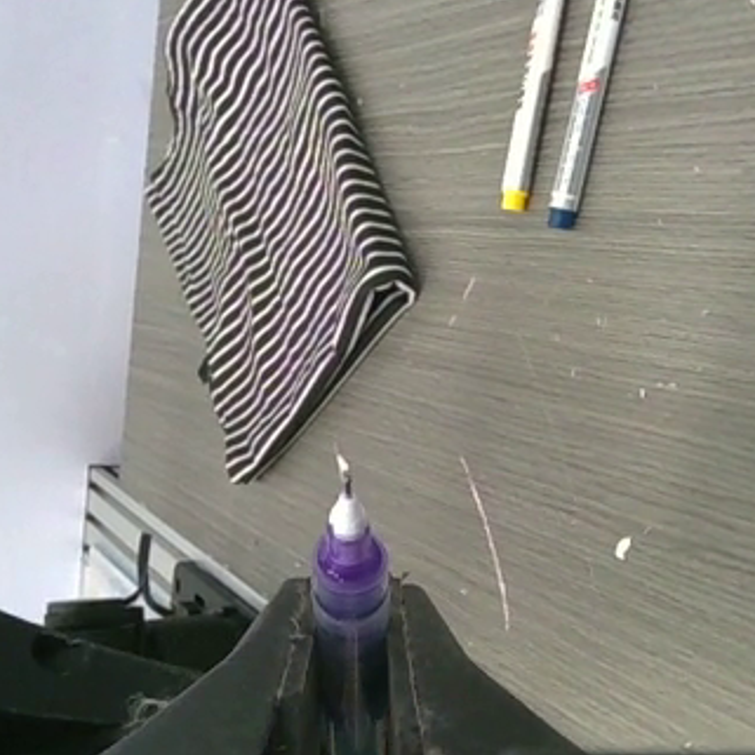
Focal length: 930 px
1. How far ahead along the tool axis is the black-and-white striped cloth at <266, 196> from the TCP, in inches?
15.4 inches.
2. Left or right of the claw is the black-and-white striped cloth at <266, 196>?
My answer: left.
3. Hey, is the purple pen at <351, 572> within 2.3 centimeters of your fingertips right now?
no
